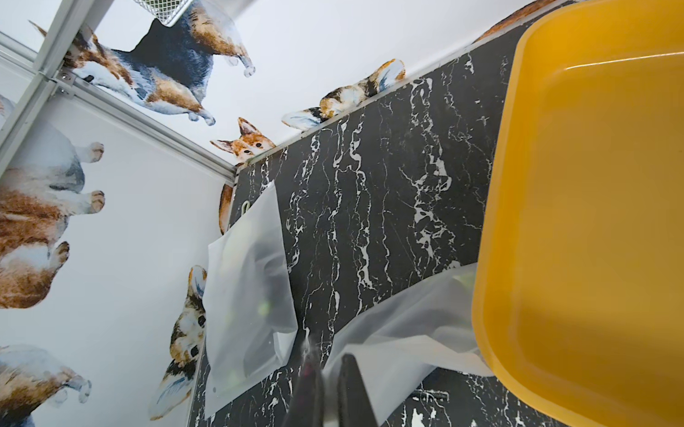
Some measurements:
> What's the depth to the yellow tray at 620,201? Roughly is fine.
29 centimetres
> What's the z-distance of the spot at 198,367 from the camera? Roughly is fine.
68 centimetres
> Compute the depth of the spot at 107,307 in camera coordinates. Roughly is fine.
59 centimetres
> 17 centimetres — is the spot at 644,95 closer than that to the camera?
No
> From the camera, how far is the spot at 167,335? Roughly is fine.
67 centimetres
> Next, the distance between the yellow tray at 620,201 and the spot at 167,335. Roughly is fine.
78 centimetres
